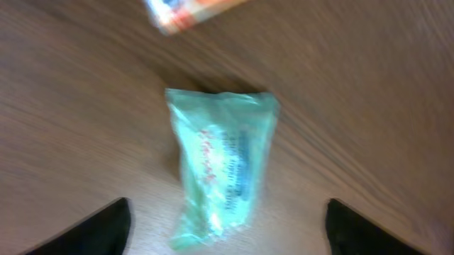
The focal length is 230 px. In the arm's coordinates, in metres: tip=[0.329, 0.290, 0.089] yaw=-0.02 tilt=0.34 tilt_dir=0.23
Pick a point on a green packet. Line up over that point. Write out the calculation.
Green packet: pixel (224, 121)
Going straight down, the gripper lands at: (193, 146)
Error right in the image ~ 0.023 m
Error up in the image ~ 0.014 m
Image right, in the arm's axes = (cos(yaw), sin(yaw)) = (cos(-0.02), sin(-0.02)) = (1.000, -0.020)
Image up, in the arm's axes = (-sin(yaw), cos(yaw)) = (0.020, 1.000)
Move = error right * image right + error up * image up = 0.023 * (1.000, -0.020) + 0.014 * (0.020, 1.000) = (0.023, 0.014) m
New position = tip + move = (0.329, 0.290) + (0.023, 0.014) = (0.352, 0.304) m
Distance to move = sqrt(0.023**2 + 0.014**2) = 0.027 m
Lined up before the move (within 0.02 m)? 0.027 >= 0.02, so no
